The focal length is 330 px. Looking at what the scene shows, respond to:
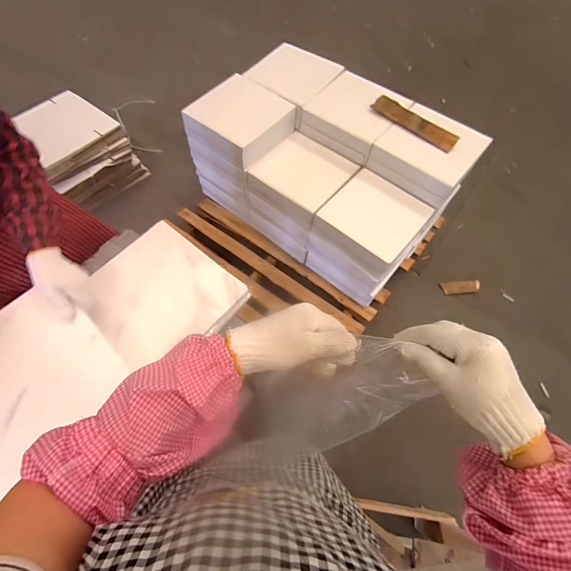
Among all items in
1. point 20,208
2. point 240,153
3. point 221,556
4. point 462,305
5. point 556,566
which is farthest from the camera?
point 462,305

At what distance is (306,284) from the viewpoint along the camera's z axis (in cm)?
143.0

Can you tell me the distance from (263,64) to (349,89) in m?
0.39

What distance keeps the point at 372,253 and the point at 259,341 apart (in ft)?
3.00

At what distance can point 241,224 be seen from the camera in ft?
5.10

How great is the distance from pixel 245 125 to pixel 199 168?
338 mm

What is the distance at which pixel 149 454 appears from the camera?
0.983 feet

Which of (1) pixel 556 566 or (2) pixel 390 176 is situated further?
(2) pixel 390 176

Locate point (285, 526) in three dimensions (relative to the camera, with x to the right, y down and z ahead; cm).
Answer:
(0.0, 17.6, 23.4)

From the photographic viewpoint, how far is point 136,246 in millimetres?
787

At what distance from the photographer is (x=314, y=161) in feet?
4.39

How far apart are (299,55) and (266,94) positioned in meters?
0.31

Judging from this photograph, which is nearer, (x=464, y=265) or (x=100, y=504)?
(x=100, y=504)

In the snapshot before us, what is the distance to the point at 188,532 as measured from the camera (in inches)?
8.51

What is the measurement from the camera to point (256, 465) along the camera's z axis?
0.49 meters

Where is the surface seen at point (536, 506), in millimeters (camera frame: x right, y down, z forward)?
(204, 180, 269)

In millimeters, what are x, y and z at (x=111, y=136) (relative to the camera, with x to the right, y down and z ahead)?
(-821, -705, 1536)

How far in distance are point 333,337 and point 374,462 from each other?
3.483 ft

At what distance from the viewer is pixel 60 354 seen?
1.874 ft

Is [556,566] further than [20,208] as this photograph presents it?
No

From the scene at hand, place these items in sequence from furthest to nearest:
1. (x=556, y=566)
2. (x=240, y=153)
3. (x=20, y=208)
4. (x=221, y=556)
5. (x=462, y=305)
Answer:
(x=462, y=305)
(x=240, y=153)
(x=20, y=208)
(x=556, y=566)
(x=221, y=556)

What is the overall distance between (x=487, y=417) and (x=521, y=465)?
0.05 metres

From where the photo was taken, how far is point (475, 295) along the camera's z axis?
61.83 inches
